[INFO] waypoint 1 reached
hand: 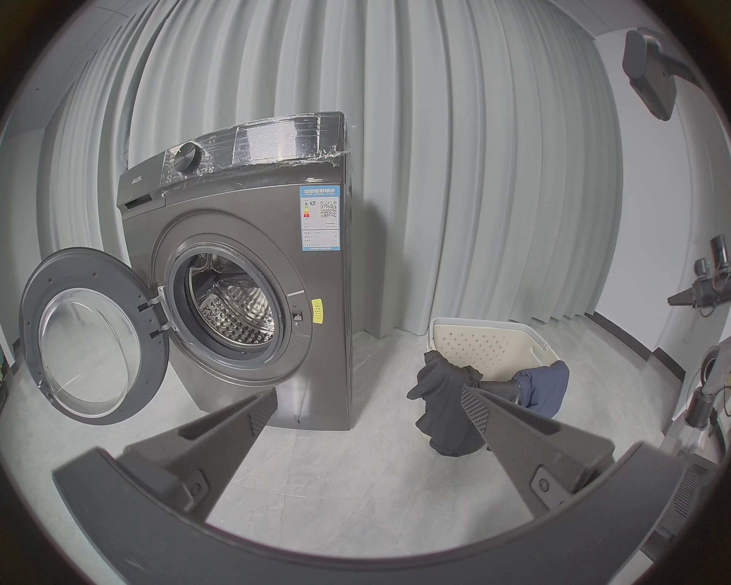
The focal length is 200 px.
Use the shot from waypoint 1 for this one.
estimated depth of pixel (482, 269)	98.7 cm
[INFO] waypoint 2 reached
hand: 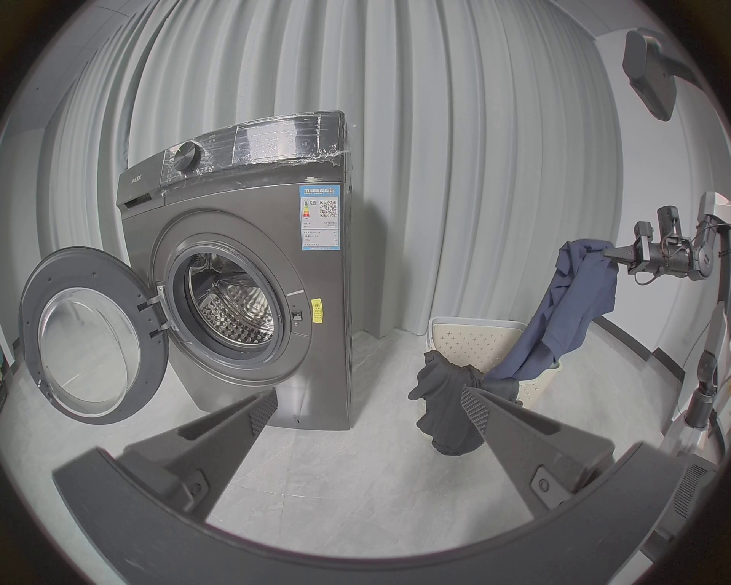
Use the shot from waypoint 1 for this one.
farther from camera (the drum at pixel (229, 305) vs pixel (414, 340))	pixel (414, 340)
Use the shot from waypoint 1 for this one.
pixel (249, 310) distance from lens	67.0 cm
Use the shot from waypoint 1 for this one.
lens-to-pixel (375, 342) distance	106.4 cm
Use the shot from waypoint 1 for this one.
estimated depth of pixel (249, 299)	67.5 cm
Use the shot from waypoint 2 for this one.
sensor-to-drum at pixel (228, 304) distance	66.1 cm
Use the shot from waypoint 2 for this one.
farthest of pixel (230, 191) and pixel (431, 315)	pixel (431, 315)
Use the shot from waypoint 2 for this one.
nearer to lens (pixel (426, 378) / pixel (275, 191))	pixel (275, 191)
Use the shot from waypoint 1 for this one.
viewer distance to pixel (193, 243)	32.4 cm
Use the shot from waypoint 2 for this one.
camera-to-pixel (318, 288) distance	36.6 cm
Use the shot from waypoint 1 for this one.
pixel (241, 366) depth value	44.5 cm
